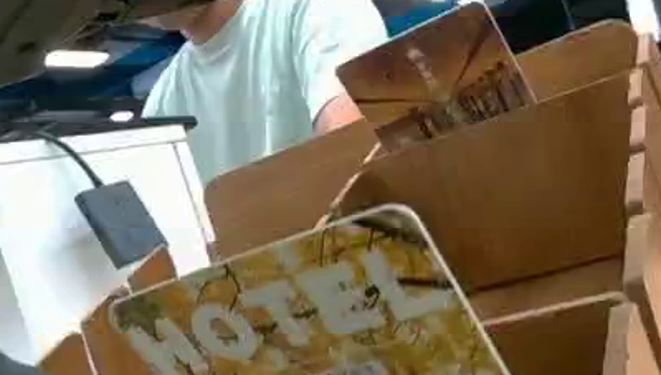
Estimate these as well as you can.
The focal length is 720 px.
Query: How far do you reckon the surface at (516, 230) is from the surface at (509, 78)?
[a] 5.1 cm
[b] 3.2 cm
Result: a
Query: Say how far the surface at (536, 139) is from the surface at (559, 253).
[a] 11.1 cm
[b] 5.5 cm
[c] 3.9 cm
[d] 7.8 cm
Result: c
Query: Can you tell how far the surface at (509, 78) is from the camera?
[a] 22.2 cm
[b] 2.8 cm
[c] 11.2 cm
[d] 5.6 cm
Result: a
